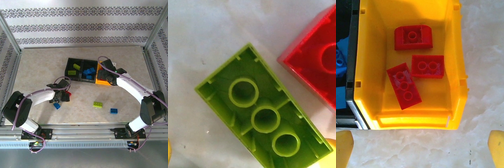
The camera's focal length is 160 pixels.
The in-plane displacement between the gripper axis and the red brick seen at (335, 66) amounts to four centimetres right and five centimetres up.
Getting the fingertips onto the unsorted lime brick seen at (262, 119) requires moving one centimetre right, two centimetres up and zero centimetres back.
